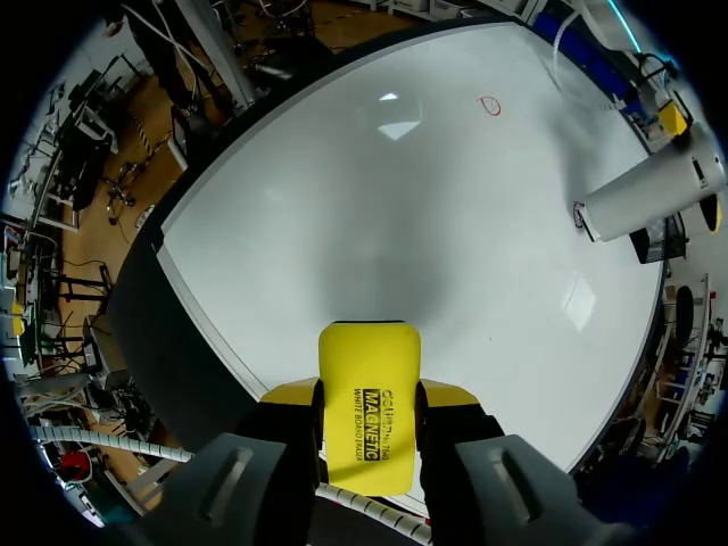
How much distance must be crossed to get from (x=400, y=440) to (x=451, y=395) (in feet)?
0.109

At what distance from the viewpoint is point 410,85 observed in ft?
0.655

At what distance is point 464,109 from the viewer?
197mm

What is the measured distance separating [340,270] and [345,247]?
0.059ft

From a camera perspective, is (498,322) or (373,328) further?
(498,322)

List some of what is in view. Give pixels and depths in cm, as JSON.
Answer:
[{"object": "yellow eraser", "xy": [366, 425], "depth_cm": 9.2}]

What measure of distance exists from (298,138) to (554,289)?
11.19 inches

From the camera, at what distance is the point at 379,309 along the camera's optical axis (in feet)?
0.588

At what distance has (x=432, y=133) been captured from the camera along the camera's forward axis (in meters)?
0.193

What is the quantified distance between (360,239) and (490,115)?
0.209 meters

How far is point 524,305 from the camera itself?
179 mm

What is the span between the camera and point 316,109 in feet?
0.644

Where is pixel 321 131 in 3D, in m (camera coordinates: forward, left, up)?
(0.193, 0.046, 0.139)

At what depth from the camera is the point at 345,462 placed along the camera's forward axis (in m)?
0.087

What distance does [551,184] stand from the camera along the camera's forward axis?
0.622 feet

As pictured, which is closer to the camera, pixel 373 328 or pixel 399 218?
pixel 373 328

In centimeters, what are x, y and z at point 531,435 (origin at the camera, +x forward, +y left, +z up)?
(16.7, -16.9, -16.3)
